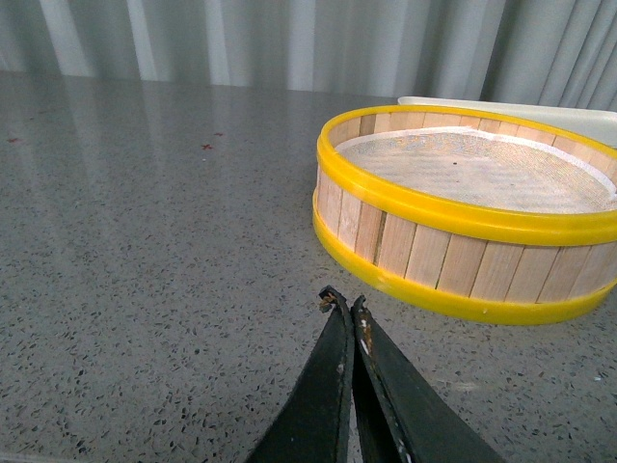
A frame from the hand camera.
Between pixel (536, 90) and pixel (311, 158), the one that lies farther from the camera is pixel (536, 90).
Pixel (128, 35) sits 28.0 in from the camera.
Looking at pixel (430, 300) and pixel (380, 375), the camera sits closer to pixel (380, 375).
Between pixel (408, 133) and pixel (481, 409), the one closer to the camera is pixel (481, 409).
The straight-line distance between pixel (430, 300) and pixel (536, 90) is 25.9 in.
